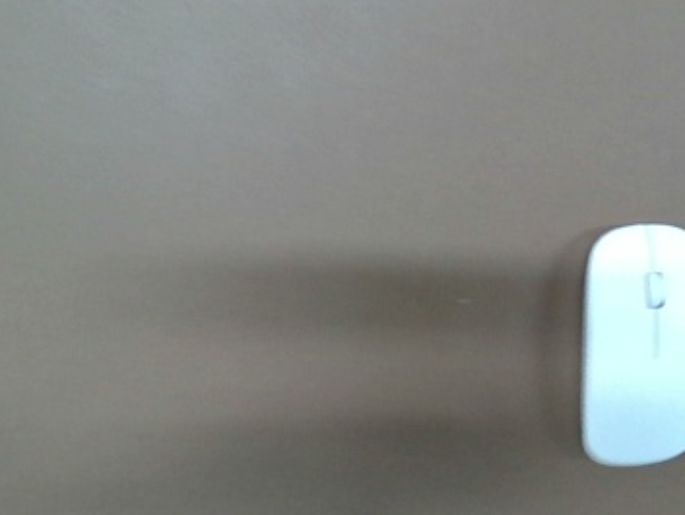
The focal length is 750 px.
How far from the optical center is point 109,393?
0.337 metres

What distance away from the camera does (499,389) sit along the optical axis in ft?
1.123

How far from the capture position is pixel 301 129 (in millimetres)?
318

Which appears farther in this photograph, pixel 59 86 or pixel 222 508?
pixel 222 508

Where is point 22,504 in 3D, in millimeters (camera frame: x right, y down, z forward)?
(-144, 111, 346)

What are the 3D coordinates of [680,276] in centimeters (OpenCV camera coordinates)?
(14.6, 0.8, 31.4)

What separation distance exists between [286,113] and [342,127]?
2.4 cm

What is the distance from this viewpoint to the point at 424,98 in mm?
316

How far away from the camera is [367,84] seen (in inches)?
12.39

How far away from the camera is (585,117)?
0.320m

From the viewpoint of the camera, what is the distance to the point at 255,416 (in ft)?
1.118

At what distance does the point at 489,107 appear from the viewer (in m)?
0.318

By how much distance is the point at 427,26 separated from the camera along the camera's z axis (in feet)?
1.019

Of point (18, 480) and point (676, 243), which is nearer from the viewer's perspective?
point (676, 243)

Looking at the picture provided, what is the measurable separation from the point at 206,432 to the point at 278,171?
12.1cm

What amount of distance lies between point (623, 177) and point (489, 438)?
0.134m

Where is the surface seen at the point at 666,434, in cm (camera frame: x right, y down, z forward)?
(14.7, 8.0, 32.8)

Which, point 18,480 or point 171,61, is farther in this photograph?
point 18,480

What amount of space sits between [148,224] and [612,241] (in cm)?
19.7

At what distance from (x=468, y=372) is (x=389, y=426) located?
0.145 ft

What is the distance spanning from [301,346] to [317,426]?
3.9 centimetres
